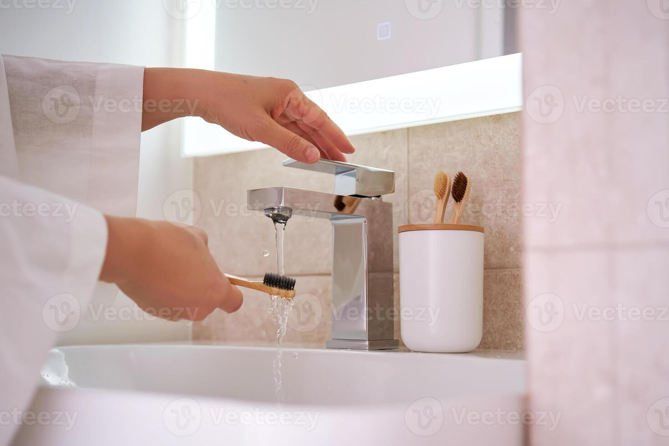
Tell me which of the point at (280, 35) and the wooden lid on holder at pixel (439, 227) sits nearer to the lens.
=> the wooden lid on holder at pixel (439, 227)
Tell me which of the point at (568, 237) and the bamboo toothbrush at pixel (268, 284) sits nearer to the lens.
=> the point at (568, 237)
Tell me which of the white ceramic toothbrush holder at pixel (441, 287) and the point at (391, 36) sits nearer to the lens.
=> the white ceramic toothbrush holder at pixel (441, 287)
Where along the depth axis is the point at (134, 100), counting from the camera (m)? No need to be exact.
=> 0.66 m
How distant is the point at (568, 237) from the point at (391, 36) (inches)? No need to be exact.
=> 20 in
